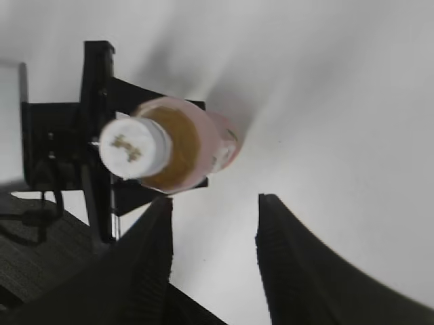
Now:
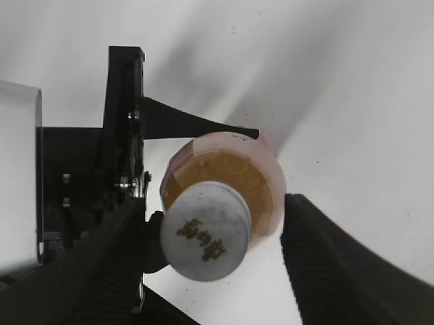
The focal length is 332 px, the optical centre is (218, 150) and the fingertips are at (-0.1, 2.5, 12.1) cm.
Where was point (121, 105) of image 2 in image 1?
[94, 85]
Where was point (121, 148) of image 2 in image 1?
[93, 118]
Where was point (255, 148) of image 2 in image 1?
[186, 105]
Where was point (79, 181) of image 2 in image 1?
[59, 137]
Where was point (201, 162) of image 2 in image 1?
[144, 112]
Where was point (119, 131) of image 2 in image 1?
[91, 103]
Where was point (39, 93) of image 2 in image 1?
[23, 64]
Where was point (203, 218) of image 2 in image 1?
[126, 133]
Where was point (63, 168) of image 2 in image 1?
[48, 129]
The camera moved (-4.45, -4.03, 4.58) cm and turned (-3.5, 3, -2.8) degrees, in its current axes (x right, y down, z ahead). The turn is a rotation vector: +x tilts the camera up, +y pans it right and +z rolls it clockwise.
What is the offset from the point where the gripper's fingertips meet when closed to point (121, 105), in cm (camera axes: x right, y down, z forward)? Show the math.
Same point in image 1: (94, 85)
Lens distortion: small
With the camera's turn undone = (94, 85) rotated by (3.5, -3, 2.8) degrees = (76, 55)
Shift in y = 55 - 105 = -50 px
Pixels from centre = 55 - 150 = -95 px
Depth = (focal length * move down - pixels from centre * move ahead) / shift = (332 * (-4.03) - (-95) * 4.58) / (-50) = (-1337.96 - (-435.1)) / (-50) = -902.86 / (-50) = 18.1 cm
Right of the camera = (x - centre x) * depth / focal length = (121 - 218) * 18.1 / 332 = -5.3 cm
Down from the camera = (y - centre y) * depth / focal length = (105 - 150) * 18.1 / 332 = -2.5 cm
From the fingertips = (right, down, depth) - fingertips = (-5.3, -2.5, 18.1) - (-0.1, 2.5, 12.1) = (-5.2, -5.0, 6.0) cm
Between the fingers? no
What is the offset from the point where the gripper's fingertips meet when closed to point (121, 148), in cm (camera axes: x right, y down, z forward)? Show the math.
Same point in image 1: (93, 118)
Lens distortion: small
With the camera's turn undone = (93, 118) rotated by (3.5, -3, 2.8) degrees = (74, 90)
Shift in y = 90 - 148 = -58 px
Pixels from centre = 90 - 150 = -60 px
Depth = (focal length * move down - pixels from centre * move ahead) / shift = (332 * (-4.03) - (-60) * 4.58) / (-58) = (-1337.96 - (-274.8)) / (-58) = -1063.16 / (-58) = 18.3 cm
Right of the camera = (x - centre x) * depth / focal length = (121 - 218) * 18.3 / 332 = -5.3 cm
Down from the camera = (y - centre y) * depth / focal length = (148 - 150) * 18.3 / 332 = -0.1 cm
From the fingertips = (right, down, depth) - fingertips = (-5.3, -0.1, 18.3) - (-0.1, 2.5, 12.1) = (-5.2, -2.6, 6.2) cm
Between the fingers? no
